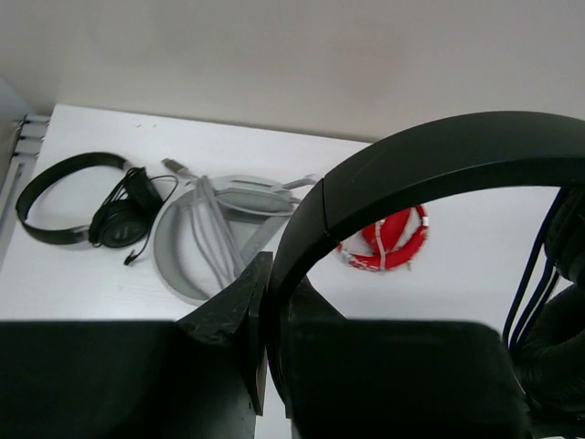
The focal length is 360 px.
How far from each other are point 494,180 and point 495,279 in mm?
606

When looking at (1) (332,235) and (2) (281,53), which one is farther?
(2) (281,53)

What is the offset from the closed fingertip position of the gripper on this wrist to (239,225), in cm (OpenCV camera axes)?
(-6.9, -1.3, 35.8)

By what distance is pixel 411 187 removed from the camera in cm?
7.1

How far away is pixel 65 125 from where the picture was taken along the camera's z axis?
55.7cm

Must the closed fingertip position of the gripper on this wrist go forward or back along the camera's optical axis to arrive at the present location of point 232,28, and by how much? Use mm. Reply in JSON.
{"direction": "forward", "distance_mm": 272}

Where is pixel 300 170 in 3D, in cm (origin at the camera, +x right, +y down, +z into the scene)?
(1.3, -8.7, 59.8)

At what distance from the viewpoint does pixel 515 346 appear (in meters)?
0.152

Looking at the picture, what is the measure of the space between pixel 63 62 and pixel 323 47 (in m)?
0.355

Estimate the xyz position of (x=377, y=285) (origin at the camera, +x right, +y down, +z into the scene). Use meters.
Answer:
(0.131, 0.097, 0.552)

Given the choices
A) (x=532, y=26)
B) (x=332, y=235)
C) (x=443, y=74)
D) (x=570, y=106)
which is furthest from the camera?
(x=570, y=106)

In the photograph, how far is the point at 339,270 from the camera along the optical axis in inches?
21.67

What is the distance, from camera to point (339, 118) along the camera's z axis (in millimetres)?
584

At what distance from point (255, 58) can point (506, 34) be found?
0.989ft

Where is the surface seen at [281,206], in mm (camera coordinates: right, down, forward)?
(-15, -22, 472)

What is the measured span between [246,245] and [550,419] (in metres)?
0.353

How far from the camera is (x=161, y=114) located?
591 millimetres

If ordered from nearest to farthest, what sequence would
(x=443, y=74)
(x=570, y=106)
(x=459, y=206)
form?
(x=443, y=74)
(x=570, y=106)
(x=459, y=206)

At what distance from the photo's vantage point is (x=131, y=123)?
0.576m

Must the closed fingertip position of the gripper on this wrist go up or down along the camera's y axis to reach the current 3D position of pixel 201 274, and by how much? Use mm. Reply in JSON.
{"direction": "down", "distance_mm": 57}

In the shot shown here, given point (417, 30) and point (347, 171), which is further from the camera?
point (417, 30)

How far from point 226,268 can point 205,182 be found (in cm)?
12.0

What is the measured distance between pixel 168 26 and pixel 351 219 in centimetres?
44.5

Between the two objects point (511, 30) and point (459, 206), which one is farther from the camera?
point (459, 206)

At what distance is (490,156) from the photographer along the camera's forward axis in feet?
0.224

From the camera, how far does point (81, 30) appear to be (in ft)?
1.423

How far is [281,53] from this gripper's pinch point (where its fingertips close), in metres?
0.383
